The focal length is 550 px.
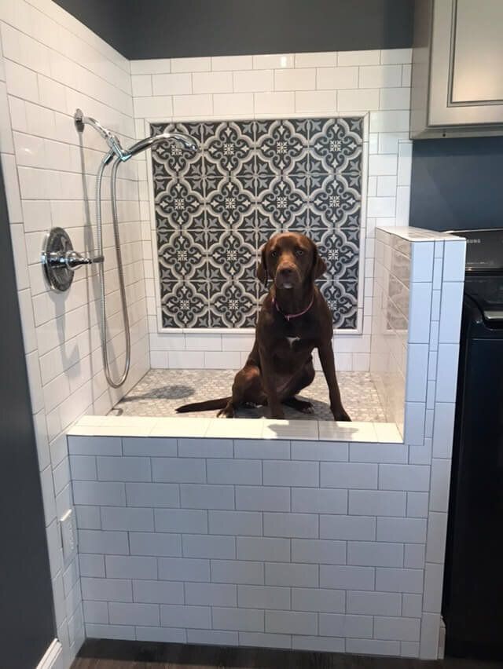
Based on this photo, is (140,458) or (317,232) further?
(317,232)

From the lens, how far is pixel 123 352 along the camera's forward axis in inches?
85.4

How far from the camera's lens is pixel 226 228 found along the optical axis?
2.35 metres

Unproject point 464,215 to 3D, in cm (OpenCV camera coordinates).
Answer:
(88, -49, 227)

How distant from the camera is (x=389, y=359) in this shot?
185cm

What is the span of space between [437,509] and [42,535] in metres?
1.09

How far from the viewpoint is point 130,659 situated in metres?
1.67

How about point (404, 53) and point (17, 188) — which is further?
point (404, 53)

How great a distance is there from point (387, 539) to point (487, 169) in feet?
4.99

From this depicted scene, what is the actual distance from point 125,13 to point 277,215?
1.00 metres

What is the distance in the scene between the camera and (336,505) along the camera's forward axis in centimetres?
157

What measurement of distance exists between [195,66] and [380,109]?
77 cm

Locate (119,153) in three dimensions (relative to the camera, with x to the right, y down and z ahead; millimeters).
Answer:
(-435, -595, 1803)

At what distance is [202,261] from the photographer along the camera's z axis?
2.39 meters

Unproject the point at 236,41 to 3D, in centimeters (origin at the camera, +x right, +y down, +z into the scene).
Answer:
(-6, -117, 219)

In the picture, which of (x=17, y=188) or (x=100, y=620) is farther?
(x=100, y=620)

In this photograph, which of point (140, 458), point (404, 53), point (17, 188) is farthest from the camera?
point (404, 53)

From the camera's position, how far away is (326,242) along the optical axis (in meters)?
2.33

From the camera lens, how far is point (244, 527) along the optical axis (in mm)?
1616

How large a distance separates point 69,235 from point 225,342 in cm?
98

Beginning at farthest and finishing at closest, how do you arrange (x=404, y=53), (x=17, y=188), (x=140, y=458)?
1. (x=404, y=53)
2. (x=140, y=458)
3. (x=17, y=188)

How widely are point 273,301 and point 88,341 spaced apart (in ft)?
2.05

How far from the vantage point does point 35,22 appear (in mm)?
1465
